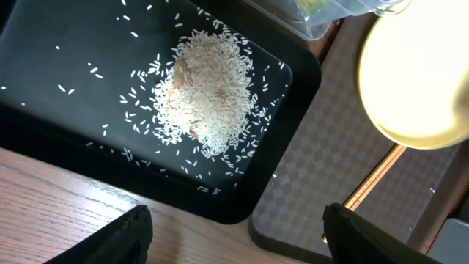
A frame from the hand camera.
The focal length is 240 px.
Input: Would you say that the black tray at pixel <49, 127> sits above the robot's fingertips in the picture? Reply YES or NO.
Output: YES.
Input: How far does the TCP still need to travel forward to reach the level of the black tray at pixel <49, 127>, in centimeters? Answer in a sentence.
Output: In the pointing direction, the distance still to close between the jaws and the black tray at pixel <49, 127> is 12.2 centimeters.
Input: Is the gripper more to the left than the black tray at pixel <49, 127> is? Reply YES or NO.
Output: NO.
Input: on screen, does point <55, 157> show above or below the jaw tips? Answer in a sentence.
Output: In the photo, point <55, 157> is above the jaw tips.
